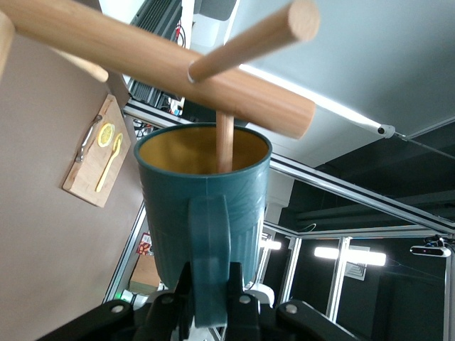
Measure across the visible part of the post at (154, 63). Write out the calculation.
Actual size ≈ 2.2 cm
Edges: (146, 83), (164, 40)
Size in the image = √((164 − 146)² + (83 − 40)²) = 47 px
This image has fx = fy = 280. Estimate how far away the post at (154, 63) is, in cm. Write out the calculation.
Depth = focal length × actual size / size in the image = 280 × 2.2 / 47 = 13.1 cm
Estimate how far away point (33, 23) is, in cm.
12.5
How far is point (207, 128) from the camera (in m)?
0.19
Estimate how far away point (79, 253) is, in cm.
86.3
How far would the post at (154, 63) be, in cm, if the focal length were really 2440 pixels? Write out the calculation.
Depth = focal length × actual size / size in the image = 2440 × 2.2 / 47 = 114.2 cm
